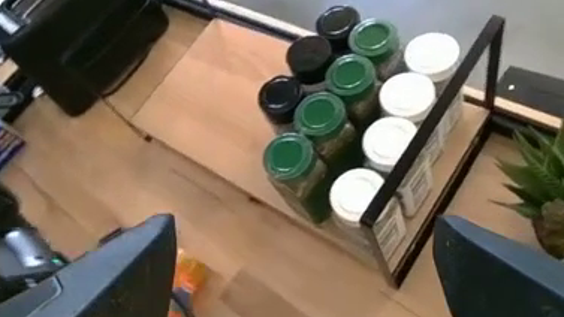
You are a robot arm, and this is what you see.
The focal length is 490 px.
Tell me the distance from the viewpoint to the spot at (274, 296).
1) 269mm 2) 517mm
2

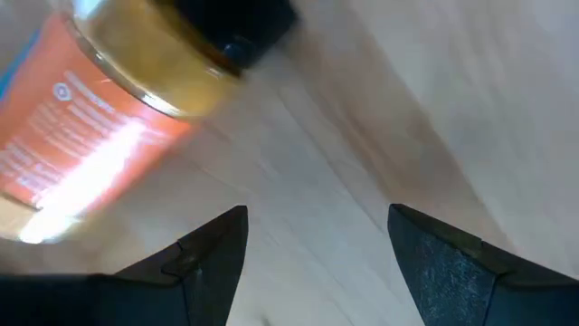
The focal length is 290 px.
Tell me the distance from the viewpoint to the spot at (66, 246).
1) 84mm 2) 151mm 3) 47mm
2

